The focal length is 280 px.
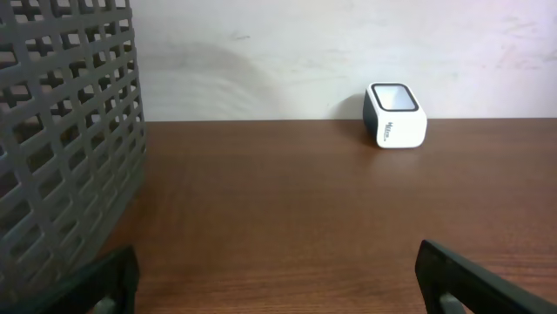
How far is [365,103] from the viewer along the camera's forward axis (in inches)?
23.03

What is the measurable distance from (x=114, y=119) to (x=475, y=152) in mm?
585

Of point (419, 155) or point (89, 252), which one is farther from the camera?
point (419, 155)

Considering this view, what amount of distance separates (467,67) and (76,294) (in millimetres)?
733

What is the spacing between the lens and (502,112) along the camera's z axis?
0.657 metres

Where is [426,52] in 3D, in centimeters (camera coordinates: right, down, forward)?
(30.5, -21.7, 58.1)

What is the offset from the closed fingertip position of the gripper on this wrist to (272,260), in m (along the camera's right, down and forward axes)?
(-0.006, 0.075, 0.205)

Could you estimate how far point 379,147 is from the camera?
0.524m

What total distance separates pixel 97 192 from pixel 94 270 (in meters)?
0.248

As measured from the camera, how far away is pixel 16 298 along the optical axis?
0.179 meters

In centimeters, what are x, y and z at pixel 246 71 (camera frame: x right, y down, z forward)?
(-6.8, -17.9, 58.6)

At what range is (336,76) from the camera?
23.53 inches

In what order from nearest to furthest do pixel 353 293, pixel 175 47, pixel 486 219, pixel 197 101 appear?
pixel 353 293 < pixel 486 219 < pixel 175 47 < pixel 197 101

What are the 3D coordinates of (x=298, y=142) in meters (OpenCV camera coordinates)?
(0.037, -0.029, 0.537)

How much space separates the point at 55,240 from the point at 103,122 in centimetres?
12.0

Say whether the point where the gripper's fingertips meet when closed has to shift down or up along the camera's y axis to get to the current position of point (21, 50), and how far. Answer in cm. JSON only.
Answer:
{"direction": "up", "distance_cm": 10.1}

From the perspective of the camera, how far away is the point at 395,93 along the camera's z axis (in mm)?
545

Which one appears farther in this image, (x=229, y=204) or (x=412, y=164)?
(x=412, y=164)

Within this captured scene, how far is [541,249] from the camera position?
1.045 ft

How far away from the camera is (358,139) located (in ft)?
1.822

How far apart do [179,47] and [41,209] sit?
439mm

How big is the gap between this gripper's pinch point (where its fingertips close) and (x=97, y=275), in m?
0.052

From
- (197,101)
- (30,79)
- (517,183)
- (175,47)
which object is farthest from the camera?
(197,101)

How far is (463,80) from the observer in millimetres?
614

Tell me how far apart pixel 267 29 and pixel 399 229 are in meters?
0.429

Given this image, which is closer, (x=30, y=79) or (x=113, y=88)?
(x=30, y=79)

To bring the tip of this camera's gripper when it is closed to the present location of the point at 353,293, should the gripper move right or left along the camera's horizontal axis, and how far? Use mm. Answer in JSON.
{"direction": "right", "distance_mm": 72}
